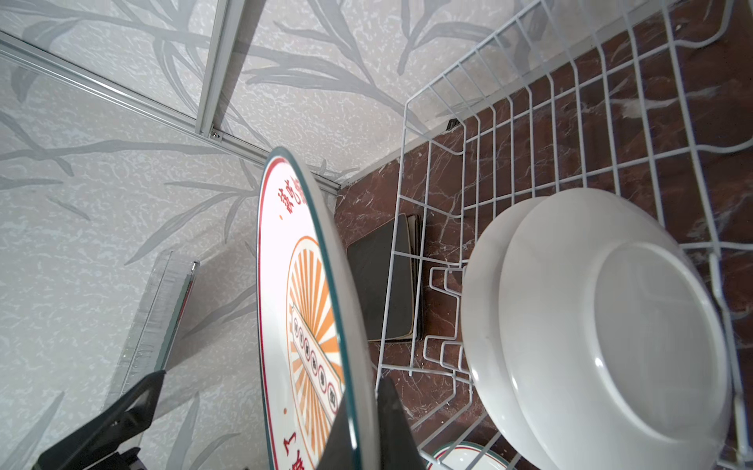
Q: Tell me which is closer to the gripper: the white plate at (479, 300) or the top round plate at (312, 335).
A: top round plate
